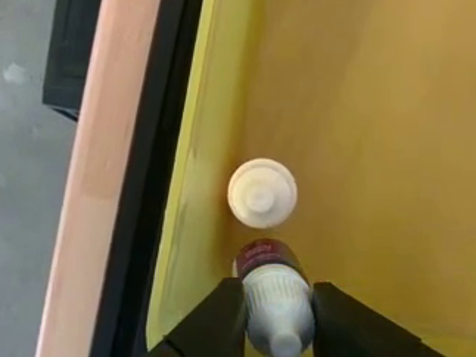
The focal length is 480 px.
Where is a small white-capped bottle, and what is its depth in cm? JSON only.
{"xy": [261, 189], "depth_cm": 12.6}
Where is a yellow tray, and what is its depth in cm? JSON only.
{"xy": [457, 80], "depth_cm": 14.4}
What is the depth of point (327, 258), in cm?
15.2
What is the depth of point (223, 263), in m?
0.148
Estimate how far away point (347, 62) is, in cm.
14.5
